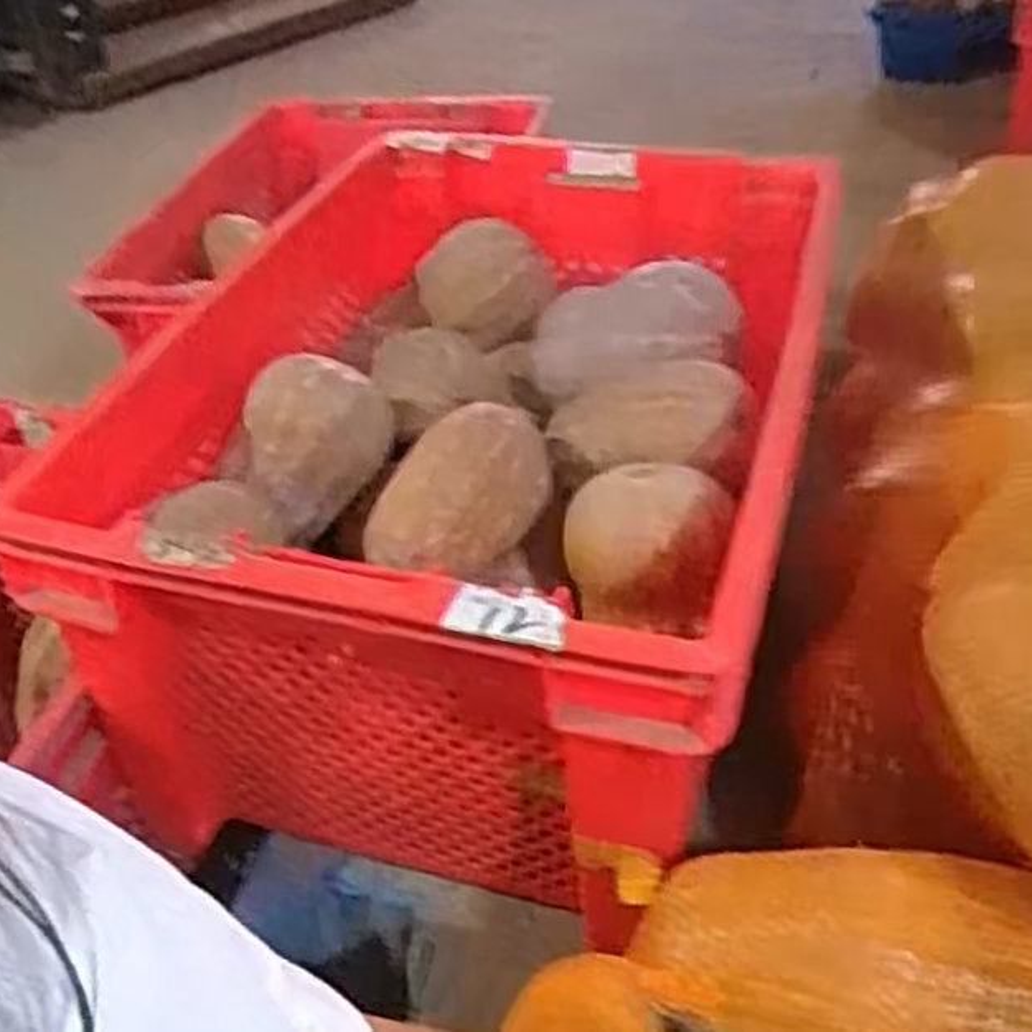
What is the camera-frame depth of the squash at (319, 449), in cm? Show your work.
Opposite edges: (306, 352), (306, 543)
Actual size parallel to the image plane ≈ 13.2 cm
Size in the image = 543 - 352 = 191 px
Focal length ≈ 1190 px
Depth = focal length * actual size / size in the image = 1190 * 13.2 / 191 = 82.2 cm
